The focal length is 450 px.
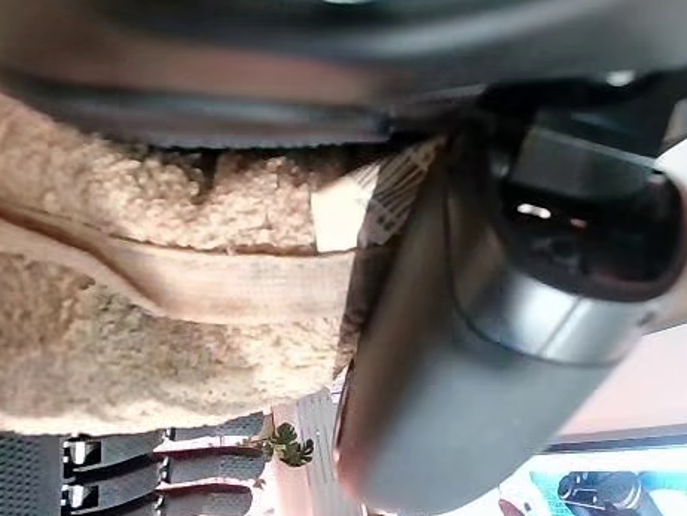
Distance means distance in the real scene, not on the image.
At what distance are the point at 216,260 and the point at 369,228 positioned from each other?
0.091 ft

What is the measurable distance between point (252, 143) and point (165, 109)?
0.043 ft

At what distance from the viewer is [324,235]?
0.268 feet

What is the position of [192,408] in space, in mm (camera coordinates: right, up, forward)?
(-33, -33, 97)

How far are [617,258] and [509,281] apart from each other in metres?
0.01

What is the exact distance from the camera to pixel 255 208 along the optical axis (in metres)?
0.08

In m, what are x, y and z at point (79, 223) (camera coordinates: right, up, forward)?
(-0.048, 0.006, 0.082)

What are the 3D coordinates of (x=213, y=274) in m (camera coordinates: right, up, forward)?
(-0.023, -0.003, 0.080)

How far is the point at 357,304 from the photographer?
0.286 ft

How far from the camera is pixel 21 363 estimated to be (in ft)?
0.32

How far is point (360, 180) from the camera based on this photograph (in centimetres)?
7.9

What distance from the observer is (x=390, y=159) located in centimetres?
7.6

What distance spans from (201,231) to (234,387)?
3.6 centimetres

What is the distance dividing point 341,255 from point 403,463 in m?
0.04

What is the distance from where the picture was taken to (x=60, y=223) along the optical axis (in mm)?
83

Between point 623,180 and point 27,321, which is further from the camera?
point 27,321

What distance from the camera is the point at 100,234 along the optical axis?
0.268 feet

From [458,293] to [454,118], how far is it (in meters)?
0.03

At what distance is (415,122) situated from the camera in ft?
0.22

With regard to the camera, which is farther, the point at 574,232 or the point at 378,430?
the point at 378,430

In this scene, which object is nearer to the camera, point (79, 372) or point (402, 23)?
point (402, 23)
